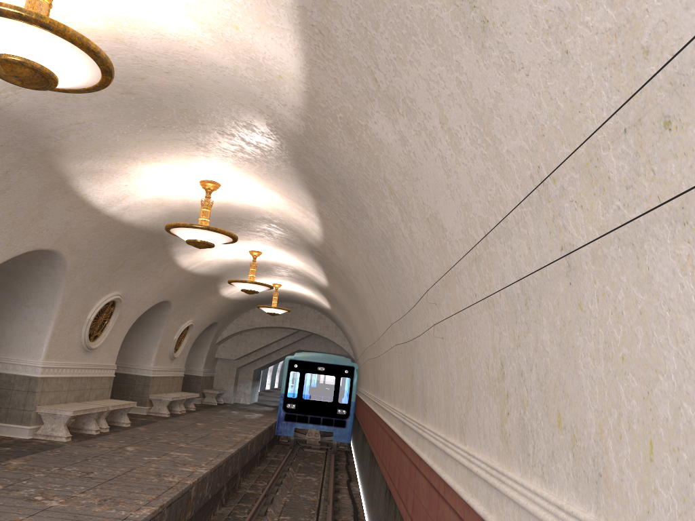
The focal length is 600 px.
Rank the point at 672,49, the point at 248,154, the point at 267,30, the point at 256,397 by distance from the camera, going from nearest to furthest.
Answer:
the point at 672,49 → the point at 267,30 → the point at 248,154 → the point at 256,397

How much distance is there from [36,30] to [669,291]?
346cm

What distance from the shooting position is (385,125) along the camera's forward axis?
3.52m

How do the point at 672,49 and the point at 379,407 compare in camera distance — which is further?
the point at 379,407

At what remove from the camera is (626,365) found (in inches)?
58.9

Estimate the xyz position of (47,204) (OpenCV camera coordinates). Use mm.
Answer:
(-3838, -717, 7709)

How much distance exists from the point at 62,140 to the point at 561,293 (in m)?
6.20

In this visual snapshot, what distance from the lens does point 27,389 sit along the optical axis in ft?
32.0

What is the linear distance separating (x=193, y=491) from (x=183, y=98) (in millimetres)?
4969

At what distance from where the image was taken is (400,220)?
4.37 m

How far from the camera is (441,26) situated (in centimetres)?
220

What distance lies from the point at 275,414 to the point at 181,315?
6.16 metres

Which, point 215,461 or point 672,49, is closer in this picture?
point 672,49

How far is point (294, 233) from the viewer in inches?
402

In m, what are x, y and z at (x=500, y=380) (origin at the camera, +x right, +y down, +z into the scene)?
(0.68, 0.53, 2.66)

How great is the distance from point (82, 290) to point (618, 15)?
34.4 ft

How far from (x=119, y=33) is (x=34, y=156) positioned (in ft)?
8.38

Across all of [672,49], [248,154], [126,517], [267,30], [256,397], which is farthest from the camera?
[256,397]

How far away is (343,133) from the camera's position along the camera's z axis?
4.42 m

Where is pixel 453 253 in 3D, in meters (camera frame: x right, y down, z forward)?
(0.57, -0.04, 3.24)

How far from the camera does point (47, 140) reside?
646 centimetres

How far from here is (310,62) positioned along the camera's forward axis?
12.6ft

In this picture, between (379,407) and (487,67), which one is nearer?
(487,67)
